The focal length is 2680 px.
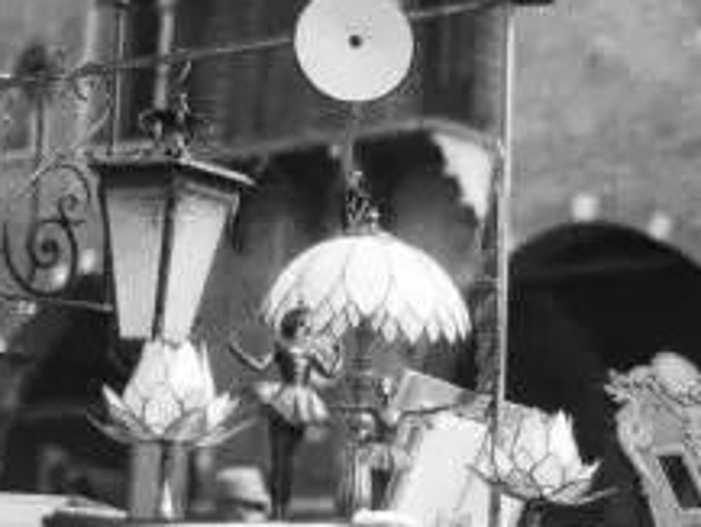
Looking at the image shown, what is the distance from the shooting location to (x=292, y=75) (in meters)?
17.7

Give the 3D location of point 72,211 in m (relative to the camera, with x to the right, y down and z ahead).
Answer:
(-0.85, -0.16, 8.21)

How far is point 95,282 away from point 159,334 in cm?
1300

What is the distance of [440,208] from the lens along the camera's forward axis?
55.3 ft

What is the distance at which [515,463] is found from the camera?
21.7ft

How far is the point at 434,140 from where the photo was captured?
653 inches

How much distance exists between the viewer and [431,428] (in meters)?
6.56

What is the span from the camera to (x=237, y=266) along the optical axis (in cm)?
1799

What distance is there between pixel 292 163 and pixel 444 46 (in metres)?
1.26

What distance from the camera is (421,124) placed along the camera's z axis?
16.5 metres

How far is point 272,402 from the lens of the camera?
238 inches

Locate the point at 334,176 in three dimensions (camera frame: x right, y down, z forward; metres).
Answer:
(-0.10, -0.56, 17.27)

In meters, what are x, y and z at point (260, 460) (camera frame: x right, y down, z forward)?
(-0.59, 1.29, 17.61)

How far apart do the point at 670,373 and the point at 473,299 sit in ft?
32.2

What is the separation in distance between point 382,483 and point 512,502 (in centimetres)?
34

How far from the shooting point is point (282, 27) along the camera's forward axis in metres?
17.9

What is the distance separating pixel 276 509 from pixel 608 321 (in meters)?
13.7
